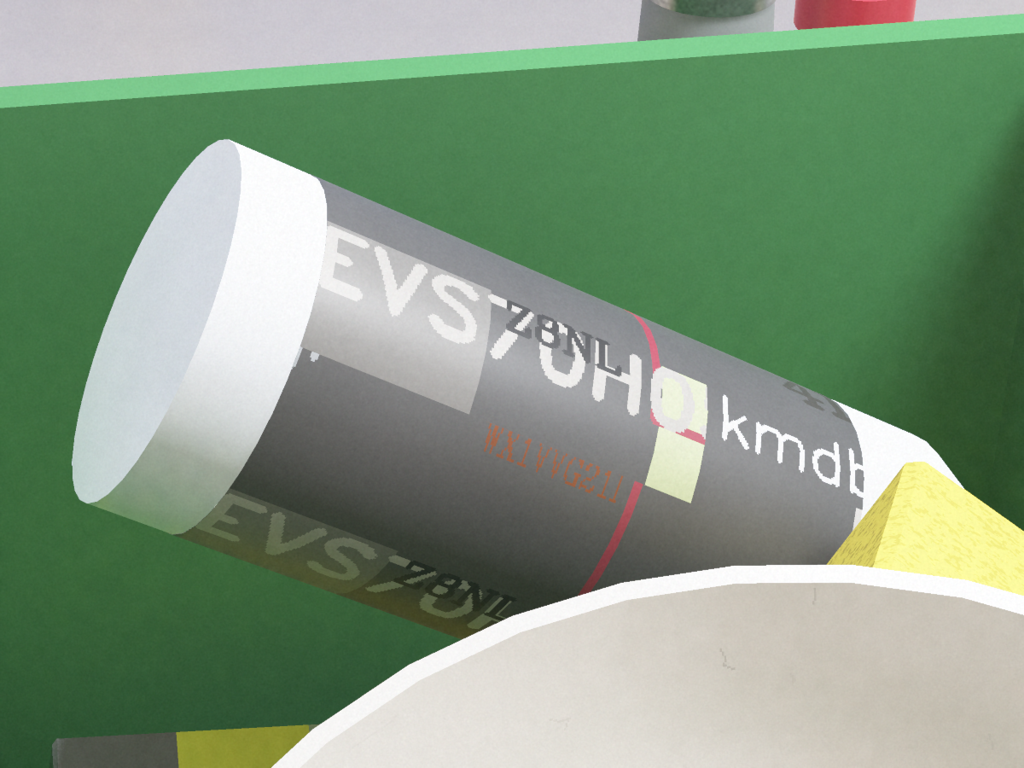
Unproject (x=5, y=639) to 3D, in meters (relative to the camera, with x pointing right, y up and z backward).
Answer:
(-0.109, -0.055, -0.532)

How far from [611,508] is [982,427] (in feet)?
0.61

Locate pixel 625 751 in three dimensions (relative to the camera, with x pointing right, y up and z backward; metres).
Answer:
(0.016, -0.052, -0.354)

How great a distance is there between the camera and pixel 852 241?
527 mm

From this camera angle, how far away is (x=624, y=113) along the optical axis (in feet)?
1.63

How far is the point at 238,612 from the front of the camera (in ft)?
1.78

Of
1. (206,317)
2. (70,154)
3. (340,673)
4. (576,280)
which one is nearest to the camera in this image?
(206,317)

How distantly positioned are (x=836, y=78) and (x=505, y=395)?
0.14 metres

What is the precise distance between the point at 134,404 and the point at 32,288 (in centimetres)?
10.3

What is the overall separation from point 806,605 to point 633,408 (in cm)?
6.6

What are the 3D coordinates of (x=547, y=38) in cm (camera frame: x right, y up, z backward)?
(4.3, 42.1, -302.7)

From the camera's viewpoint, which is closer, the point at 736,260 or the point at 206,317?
the point at 206,317

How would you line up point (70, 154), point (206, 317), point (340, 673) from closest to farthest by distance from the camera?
1. point (206, 317)
2. point (70, 154)
3. point (340, 673)

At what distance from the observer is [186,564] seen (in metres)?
0.53

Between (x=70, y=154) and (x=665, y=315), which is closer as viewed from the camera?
(x=70, y=154)

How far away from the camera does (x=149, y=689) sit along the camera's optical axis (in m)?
0.55

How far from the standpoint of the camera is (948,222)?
1.739 feet

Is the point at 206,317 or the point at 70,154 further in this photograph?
the point at 70,154

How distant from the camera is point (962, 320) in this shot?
545 mm

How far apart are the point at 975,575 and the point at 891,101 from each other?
0.540 feet

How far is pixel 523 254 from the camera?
51.0 cm

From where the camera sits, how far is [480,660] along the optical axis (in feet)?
1.13

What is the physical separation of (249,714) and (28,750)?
4.9 centimetres
